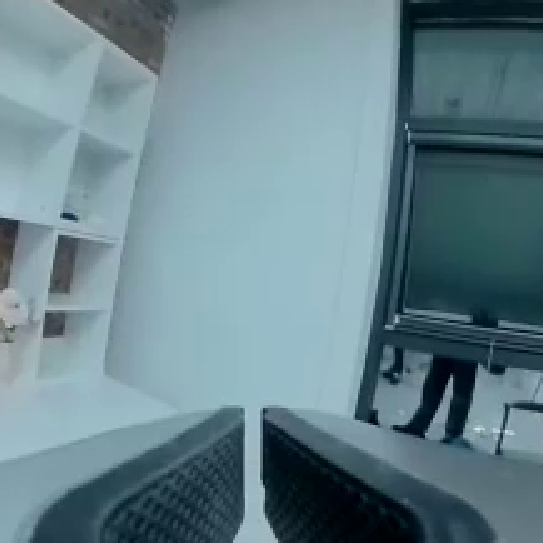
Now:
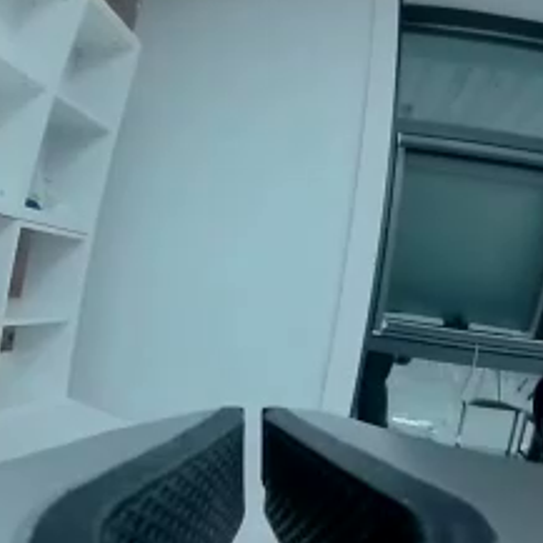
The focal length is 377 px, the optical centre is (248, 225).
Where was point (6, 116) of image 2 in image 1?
[45, 148]
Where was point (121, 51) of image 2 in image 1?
[140, 84]
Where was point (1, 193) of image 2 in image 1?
[42, 209]
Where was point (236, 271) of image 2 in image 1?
[249, 268]
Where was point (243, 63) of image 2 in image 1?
[254, 81]
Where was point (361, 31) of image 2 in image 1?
[362, 35]
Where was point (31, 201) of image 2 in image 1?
[67, 214]
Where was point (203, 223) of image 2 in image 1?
[222, 227]
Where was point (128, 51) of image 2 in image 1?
[147, 83]
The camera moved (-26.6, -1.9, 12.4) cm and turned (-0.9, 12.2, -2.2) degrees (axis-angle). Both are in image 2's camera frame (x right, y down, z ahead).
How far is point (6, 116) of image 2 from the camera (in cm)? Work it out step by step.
Same point in image 1: (45, 148)
Lens distortion: too large to triangulate
Depth ~ 85.4 cm
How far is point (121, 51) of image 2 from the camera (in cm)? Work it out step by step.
Same point in image 1: (140, 84)
Lens distortion: too large to triangulate
Depth ~ 116.2 cm
